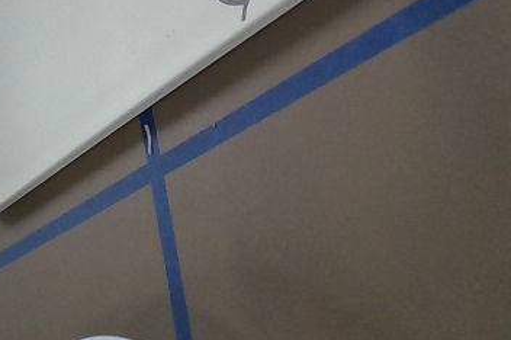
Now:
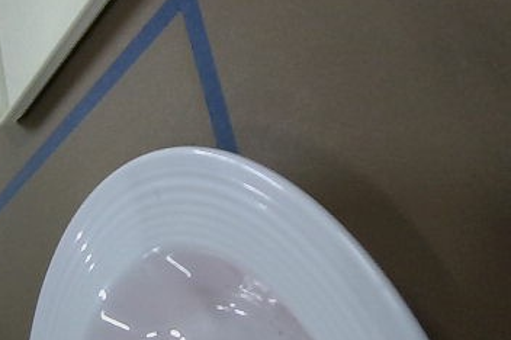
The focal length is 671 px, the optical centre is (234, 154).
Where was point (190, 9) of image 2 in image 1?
[158, 186]
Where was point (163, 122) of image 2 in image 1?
[128, 271]
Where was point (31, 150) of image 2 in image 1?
[4, 243]
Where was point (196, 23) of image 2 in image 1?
[162, 201]
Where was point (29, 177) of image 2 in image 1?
[1, 267]
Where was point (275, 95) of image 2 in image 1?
[222, 289]
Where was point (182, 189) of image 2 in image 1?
out of view
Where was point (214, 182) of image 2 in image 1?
out of view
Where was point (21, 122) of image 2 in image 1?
out of view
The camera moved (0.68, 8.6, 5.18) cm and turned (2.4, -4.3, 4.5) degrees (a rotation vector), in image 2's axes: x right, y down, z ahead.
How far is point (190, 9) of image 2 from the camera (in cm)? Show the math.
Match in image 1: (158, 186)
Lens distortion: small
Without the rotation = (158, 186) rotated by (-2.4, 4.3, -4.5) degrees = (212, 218)
Disparity in y = 218 - 9 = 209 px
Pixels from centre = 218 - 154 = 64 px
Depth = (focal length · move down - pixels from centre · move ahead) / disparity = (671 · 8.6 - 64 · 5.18) / 209 = (5770.6 - 331.52) / 209 = 5439.08 / 209 = 26.0 cm
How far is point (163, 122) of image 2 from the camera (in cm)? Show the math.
Match in image 1: (128, 271)
Lens distortion: small
Without the rotation = (128, 271) rotated by (-2.4, 4.3, -4.5) degrees = (189, 305)
Disparity in y = 305 - 122 = 183 px
Pixels from centre = 305 - 154 = 151 px
Depth = (focal length · move down - pixels from centre · move ahead) / disparity = (671 · 8.6 - 151 · 5.18) / 183 = (5770.6 - 782.18) / 183 = 4988.42 / 183 = 27.3 cm
